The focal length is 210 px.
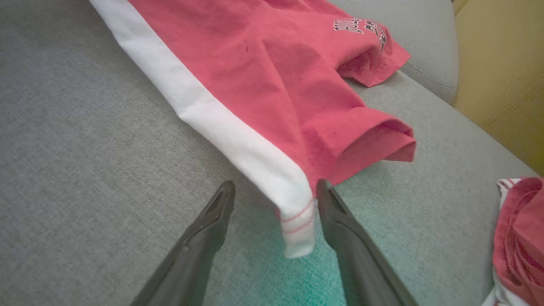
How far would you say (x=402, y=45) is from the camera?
41.5 centimetres

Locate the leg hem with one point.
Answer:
(297, 230)

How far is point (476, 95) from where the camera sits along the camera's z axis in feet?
1.339

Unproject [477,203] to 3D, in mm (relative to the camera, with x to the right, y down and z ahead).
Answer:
(166, 27, 164)

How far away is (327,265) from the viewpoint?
0.356 ft

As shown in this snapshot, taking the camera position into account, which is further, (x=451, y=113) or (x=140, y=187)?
(x=451, y=113)

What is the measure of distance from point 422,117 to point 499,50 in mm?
445

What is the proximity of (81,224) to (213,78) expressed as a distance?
10.3 centimetres

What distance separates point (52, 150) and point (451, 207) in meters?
0.254

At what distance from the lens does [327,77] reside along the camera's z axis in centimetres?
13.6

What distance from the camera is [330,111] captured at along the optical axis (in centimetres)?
13.7

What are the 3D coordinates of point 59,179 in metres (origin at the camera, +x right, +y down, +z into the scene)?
(-0.104, 0.005, 0.098)

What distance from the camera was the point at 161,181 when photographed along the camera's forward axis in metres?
0.108

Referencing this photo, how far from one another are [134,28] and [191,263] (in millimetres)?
151

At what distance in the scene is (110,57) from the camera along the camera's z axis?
13.6 centimetres

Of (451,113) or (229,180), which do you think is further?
(451,113)

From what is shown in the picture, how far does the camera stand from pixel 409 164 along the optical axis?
0.161 metres

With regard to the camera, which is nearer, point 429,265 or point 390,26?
point 429,265
